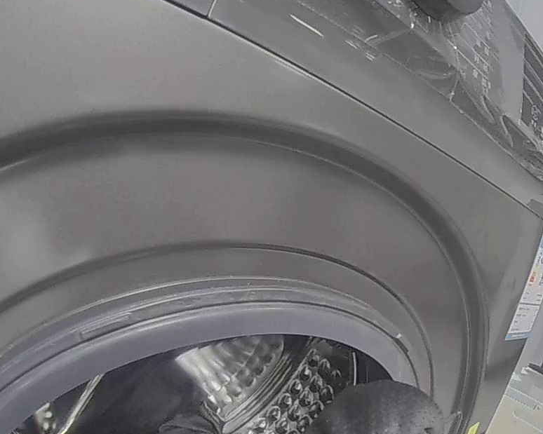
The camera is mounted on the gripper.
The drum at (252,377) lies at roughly 550 millimeters from the camera.
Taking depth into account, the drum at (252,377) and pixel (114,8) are 545 millimeters apart.
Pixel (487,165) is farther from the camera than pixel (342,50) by 58 millimeters.
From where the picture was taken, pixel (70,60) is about 102 millimeters away.
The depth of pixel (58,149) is 115 millimeters.
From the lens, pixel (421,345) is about 225 millimeters away.
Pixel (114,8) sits 102 millimeters from the camera.
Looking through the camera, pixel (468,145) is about 181 millimeters away.
